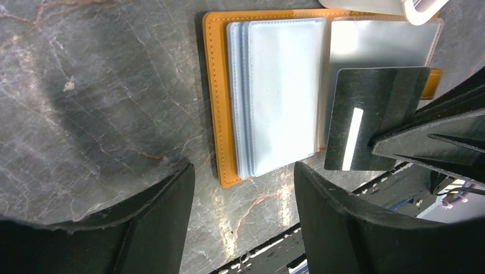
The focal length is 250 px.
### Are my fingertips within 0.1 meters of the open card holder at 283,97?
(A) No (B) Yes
(B) Yes

